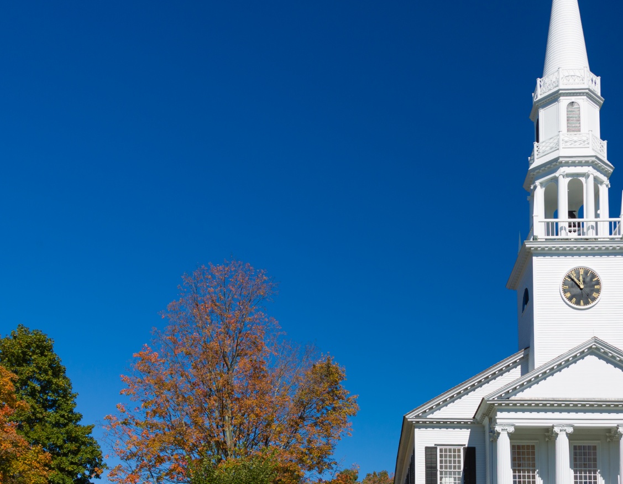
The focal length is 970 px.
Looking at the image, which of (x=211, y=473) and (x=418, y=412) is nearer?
(x=211, y=473)

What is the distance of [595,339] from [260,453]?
1547 cm

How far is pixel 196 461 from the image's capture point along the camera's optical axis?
1390 inches

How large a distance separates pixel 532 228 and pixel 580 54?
8.86 meters

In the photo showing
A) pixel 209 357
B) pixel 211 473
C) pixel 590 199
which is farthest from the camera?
pixel 590 199

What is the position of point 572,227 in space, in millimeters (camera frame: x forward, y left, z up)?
(45766, -12415, 682)

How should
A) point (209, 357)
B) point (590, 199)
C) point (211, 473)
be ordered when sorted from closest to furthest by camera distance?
point (211, 473) < point (209, 357) < point (590, 199)

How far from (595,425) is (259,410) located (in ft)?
46.9

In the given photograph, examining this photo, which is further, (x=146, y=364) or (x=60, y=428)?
(x=60, y=428)

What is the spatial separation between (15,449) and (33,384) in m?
15.1

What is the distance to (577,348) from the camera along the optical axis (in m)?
41.0

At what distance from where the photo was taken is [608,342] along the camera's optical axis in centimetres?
4224

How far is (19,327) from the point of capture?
163ft

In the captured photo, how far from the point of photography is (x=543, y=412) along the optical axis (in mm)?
40655

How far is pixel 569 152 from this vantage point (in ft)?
147

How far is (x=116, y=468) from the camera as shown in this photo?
36361 mm

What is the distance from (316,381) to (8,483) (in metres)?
12.0

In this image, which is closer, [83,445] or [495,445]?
[495,445]

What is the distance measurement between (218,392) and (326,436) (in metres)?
4.85

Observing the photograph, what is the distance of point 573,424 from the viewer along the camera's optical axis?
4036 cm

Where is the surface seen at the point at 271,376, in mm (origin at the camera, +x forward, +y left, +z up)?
(38059, 1551, -5258)

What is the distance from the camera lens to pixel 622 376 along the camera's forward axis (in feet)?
134

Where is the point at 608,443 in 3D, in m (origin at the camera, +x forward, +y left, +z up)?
(41.91, -12.87, -8.74)
